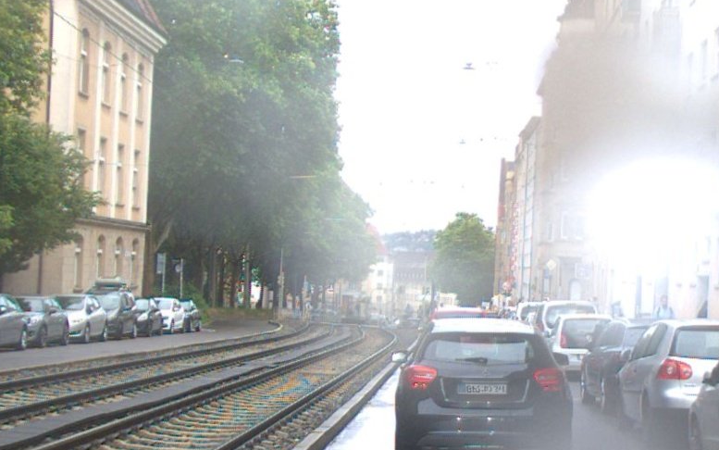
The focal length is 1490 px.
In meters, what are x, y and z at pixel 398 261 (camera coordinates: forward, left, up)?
(14.14, -0.37, -0.33)

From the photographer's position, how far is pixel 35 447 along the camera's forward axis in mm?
15512

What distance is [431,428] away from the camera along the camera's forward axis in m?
13.9

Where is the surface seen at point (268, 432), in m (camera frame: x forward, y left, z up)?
(17.78, 1.07, -2.35)

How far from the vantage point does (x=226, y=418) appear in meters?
21.1

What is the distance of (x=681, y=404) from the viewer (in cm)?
1682

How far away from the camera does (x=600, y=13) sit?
75754mm

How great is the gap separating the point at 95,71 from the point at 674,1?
1107 inches

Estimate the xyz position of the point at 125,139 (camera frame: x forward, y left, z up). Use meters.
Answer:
(73.58, 11.20, 3.90)

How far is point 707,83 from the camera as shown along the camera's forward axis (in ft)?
138

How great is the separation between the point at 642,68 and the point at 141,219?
30.5 meters

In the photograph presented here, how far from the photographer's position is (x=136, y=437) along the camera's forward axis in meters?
17.1

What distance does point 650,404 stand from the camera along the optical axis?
1705 cm

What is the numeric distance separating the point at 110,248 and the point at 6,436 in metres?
55.9

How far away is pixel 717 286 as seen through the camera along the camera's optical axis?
39.1 meters
